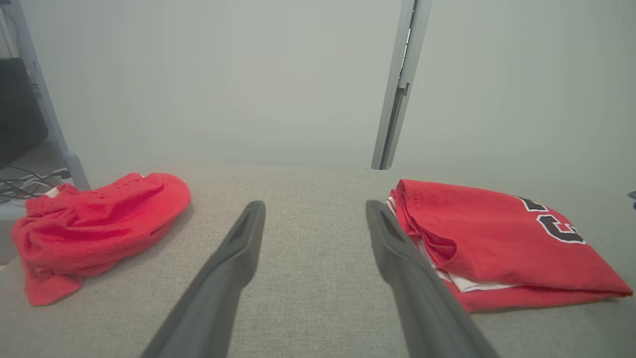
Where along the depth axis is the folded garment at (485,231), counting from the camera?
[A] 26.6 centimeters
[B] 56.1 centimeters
A
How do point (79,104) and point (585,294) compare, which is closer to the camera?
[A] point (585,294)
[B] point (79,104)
A
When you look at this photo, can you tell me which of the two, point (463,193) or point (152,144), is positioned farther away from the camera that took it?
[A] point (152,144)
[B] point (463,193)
A
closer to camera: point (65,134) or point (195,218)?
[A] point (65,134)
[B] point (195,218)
B
